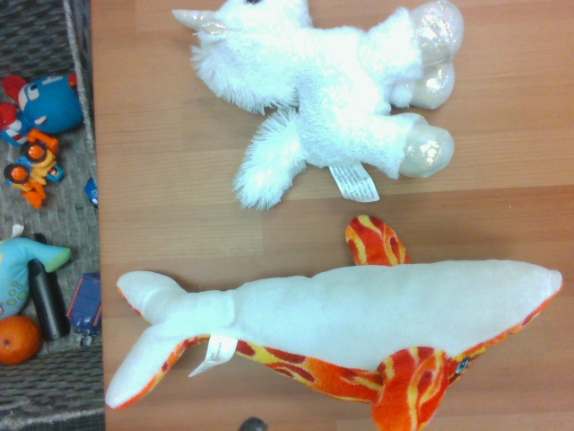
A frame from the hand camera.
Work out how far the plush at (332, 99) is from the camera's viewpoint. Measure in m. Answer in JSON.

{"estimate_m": 0.380}

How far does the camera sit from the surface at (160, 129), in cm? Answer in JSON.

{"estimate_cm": 44.1}

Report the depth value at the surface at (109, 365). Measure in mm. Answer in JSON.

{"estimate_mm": 433}

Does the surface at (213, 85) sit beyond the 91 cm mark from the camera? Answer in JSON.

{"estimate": false}

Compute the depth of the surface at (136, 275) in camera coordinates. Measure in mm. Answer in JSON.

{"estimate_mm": 415}

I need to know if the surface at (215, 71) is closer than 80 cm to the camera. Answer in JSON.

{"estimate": true}

